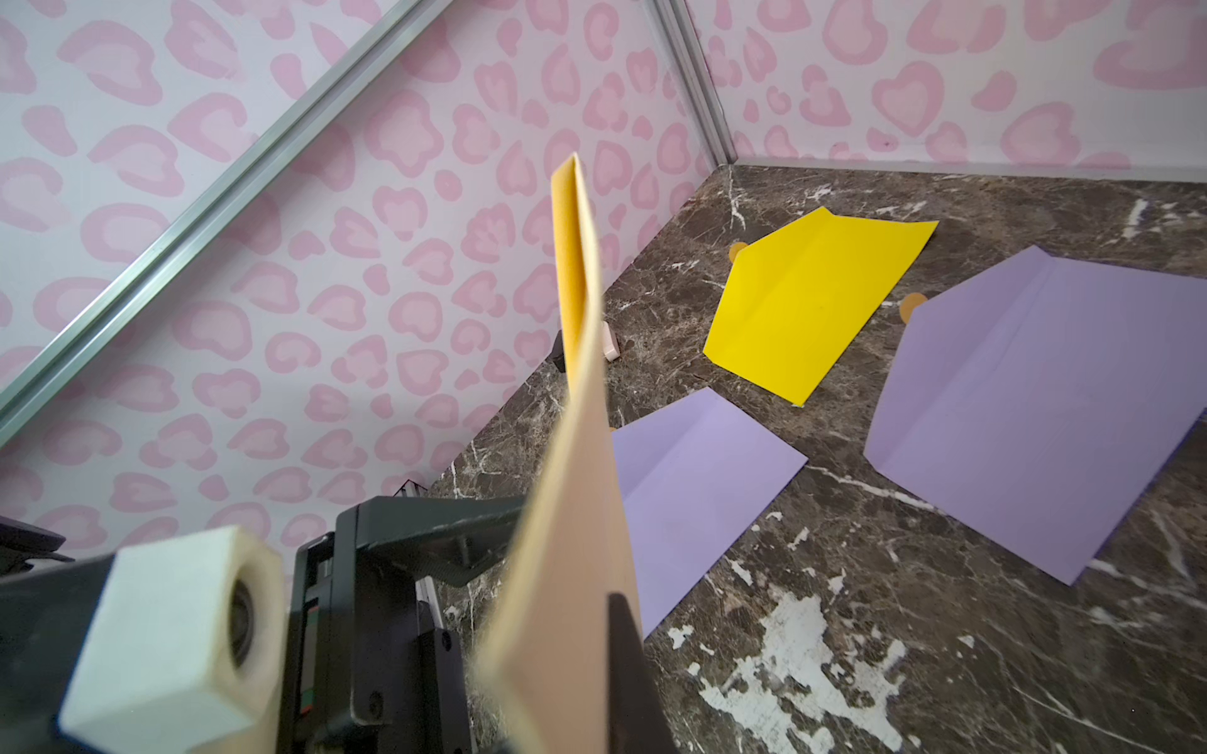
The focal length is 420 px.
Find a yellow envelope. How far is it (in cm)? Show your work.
Pixel: (811, 281)
Opposite edges: (759, 240), (864, 322)
Size in the image = sqrt((864 - 759)^2 + (322 - 240)^2) = 133 px
True size ≈ 14.2 cm
Distance = focal length * true size / size in the image = 420 * 14.2 / 133 = 44.8 cm
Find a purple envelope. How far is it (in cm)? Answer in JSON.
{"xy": [1045, 394], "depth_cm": 29.3}
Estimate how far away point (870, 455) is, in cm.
32.5
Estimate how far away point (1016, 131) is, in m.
0.402
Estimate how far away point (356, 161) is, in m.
0.499
